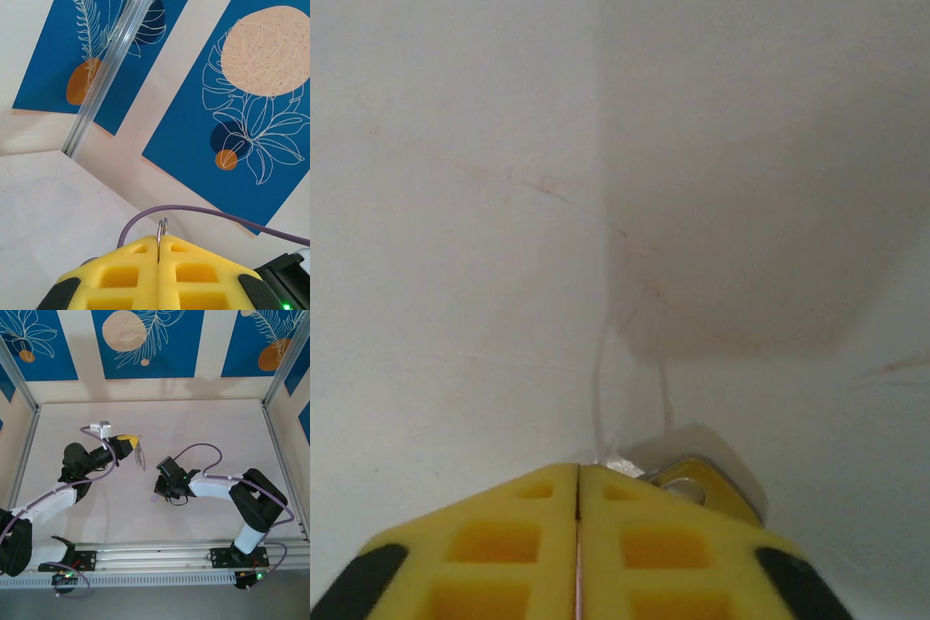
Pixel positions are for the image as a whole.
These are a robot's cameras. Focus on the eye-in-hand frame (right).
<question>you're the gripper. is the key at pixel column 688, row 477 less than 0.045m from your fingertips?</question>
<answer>yes</answer>
